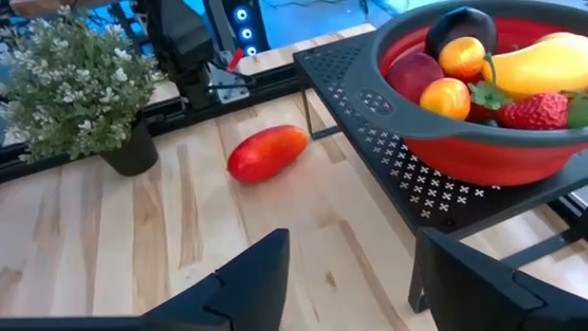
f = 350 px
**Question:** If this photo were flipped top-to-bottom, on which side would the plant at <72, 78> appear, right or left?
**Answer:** left

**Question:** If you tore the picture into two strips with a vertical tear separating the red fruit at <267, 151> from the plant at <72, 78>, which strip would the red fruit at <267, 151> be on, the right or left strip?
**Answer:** right

